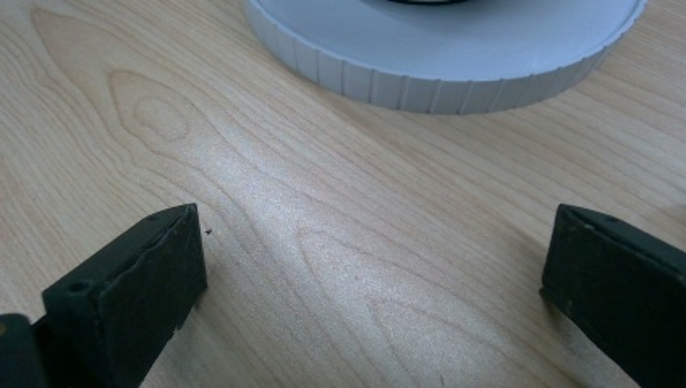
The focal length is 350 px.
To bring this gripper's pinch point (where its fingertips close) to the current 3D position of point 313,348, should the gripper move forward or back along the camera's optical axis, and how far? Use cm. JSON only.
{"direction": "back", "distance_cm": 2.5}

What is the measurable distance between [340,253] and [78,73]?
0.120 metres

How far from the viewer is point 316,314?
0.299 feet

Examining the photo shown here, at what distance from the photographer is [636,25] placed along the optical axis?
0.141 metres

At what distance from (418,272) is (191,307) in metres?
0.061

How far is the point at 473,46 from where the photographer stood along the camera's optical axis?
117 millimetres

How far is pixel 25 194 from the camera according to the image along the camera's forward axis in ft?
0.353

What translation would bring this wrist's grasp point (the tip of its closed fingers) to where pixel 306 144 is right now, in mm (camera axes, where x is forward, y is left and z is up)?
(3, 21, 23)

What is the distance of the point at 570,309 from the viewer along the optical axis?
0.077 metres

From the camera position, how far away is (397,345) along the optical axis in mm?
88

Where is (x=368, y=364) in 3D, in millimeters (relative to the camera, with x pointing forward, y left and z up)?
(86, -6, -42)

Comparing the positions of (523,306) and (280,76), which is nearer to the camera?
(523,306)

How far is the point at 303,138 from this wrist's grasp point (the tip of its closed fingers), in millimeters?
33

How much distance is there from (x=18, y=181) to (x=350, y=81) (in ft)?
0.361

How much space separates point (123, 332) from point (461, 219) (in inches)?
3.39

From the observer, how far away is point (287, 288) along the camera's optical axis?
94mm

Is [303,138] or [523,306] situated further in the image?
[303,138]

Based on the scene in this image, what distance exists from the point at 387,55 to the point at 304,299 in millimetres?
81

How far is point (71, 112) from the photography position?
0.401ft

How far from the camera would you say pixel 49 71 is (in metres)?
0.131

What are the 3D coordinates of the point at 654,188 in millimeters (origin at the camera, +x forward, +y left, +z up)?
(108, -96, 2)

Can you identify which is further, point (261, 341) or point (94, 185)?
point (94, 185)

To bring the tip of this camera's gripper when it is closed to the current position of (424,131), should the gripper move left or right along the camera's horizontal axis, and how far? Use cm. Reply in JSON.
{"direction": "right", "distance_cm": 1.9}

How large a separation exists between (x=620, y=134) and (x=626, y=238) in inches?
2.85

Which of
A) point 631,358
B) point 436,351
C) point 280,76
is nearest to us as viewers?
point 631,358

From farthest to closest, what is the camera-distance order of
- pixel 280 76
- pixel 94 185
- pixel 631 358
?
1. pixel 280 76
2. pixel 94 185
3. pixel 631 358

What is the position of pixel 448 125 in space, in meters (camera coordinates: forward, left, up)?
(0.119, -0.036, 0.023)
